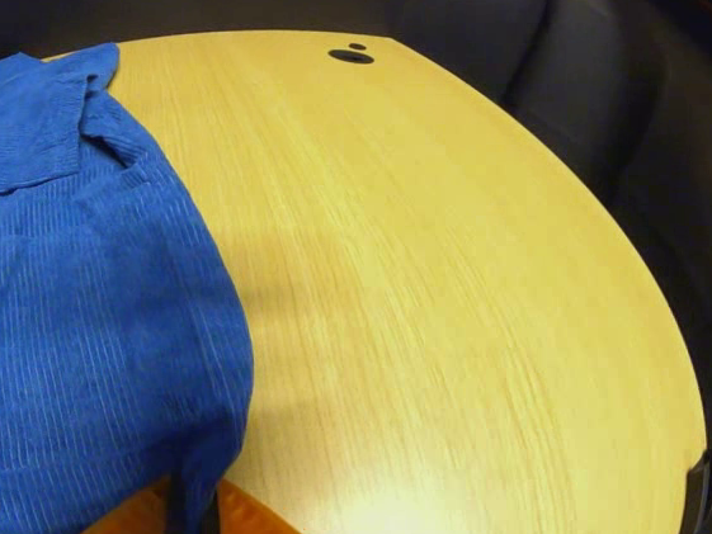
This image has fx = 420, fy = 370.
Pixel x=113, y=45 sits 14.1 in from the camera.
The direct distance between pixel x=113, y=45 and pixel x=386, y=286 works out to 17.5 in.
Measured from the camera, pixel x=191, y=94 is 12.5 in away.
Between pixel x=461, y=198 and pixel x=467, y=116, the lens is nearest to pixel x=461, y=198.
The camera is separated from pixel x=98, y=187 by 7.6 in.
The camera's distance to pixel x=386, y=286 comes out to 8.2 in.
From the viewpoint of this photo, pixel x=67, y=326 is 5.3 in away.
